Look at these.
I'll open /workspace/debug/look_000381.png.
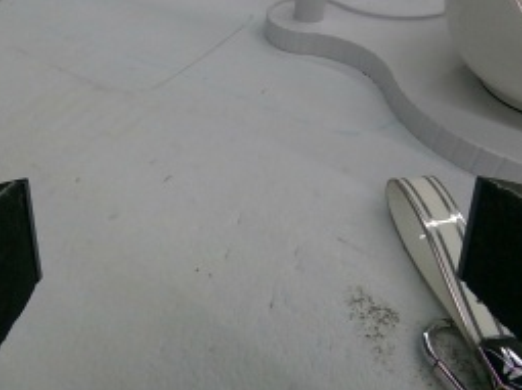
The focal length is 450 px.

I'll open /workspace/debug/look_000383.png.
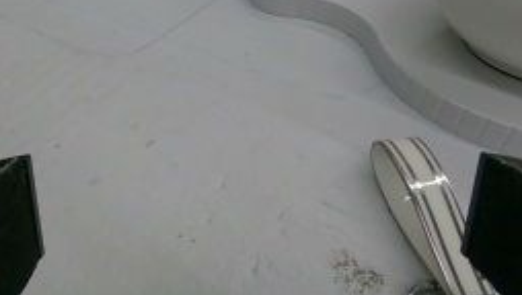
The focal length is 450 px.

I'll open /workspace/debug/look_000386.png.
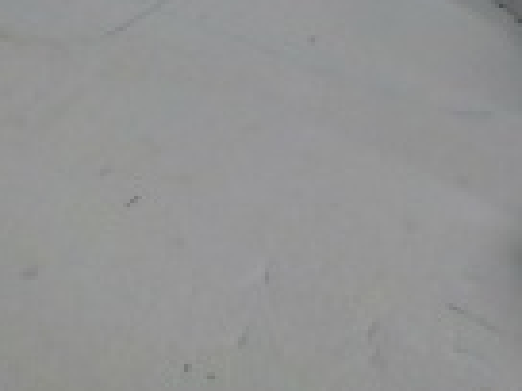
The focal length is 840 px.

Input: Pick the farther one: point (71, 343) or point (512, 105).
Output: Point (512, 105)
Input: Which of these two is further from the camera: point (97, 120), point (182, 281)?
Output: Point (97, 120)
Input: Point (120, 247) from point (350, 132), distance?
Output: 73 millimeters
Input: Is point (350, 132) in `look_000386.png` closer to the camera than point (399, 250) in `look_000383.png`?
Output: Nope
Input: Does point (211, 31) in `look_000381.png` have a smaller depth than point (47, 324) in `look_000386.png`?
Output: Nope
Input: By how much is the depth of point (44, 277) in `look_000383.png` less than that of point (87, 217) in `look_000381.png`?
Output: 38 millimeters
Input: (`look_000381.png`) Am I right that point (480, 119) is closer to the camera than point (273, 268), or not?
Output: Nope
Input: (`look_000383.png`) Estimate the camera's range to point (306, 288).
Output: 160 millimeters
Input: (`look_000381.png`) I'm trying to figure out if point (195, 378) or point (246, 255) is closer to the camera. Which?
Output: Point (195, 378)
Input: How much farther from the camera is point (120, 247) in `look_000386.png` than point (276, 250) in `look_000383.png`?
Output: 32 millimeters
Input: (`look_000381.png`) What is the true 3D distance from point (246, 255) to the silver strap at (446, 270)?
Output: 72 millimeters
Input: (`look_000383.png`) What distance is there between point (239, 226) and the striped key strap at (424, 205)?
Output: 68 millimeters
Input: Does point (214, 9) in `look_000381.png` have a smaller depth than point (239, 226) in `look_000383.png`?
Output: Nope
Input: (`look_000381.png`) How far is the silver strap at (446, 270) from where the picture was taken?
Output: 167 millimeters
